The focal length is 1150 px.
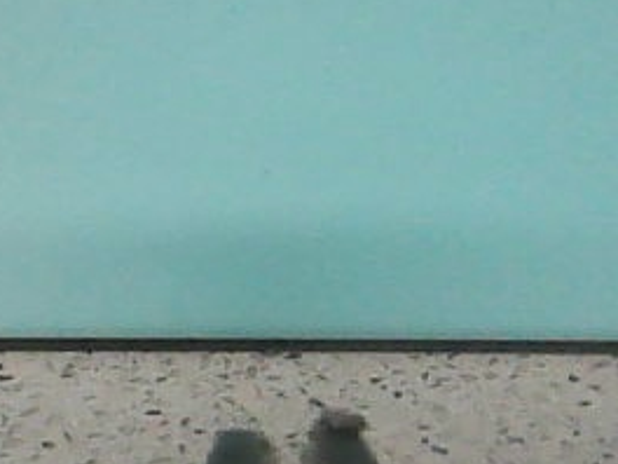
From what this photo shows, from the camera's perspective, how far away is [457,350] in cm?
20.6

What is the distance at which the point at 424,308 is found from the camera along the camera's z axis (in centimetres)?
19.6

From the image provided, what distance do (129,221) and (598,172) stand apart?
0.073 m

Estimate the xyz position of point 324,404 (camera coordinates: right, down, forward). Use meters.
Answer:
(0.003, 0.029, 0.193)

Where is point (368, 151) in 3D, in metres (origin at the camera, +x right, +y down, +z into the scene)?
(0.009, -0.012, 0.174)

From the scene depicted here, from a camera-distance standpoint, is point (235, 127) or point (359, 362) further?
point (359, 362)

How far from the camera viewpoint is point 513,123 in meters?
0.173

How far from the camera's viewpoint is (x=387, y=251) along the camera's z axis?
0.187 m

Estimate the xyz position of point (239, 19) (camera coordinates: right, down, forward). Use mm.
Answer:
(-10, -29, 160)

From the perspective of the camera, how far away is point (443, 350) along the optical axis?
20.6cm

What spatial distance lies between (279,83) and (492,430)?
0.069 metres

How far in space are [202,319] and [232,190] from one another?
0.028 meters

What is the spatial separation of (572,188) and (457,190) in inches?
0.70

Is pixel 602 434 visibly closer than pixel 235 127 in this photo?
No

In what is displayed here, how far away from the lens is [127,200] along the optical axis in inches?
7.00

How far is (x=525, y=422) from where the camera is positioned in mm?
192

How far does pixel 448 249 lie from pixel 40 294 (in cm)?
6.7

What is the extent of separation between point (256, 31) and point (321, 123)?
18 mm

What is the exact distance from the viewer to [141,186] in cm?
17.6

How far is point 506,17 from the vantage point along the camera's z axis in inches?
6.37
